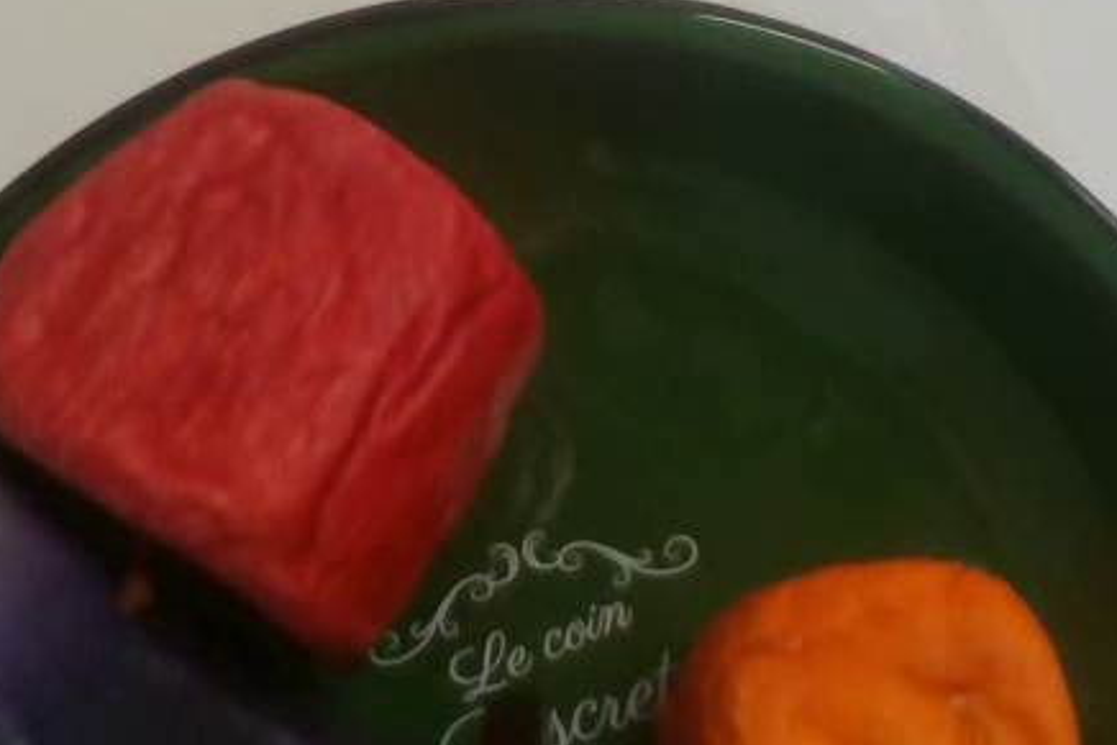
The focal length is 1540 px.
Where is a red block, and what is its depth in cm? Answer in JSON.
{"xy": [265, 336], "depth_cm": 19.1}
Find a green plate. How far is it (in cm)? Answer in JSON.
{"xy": [849, 328], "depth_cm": 24.3}
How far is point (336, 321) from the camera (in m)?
0.192
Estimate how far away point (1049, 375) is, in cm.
23.0
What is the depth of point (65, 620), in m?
0.203
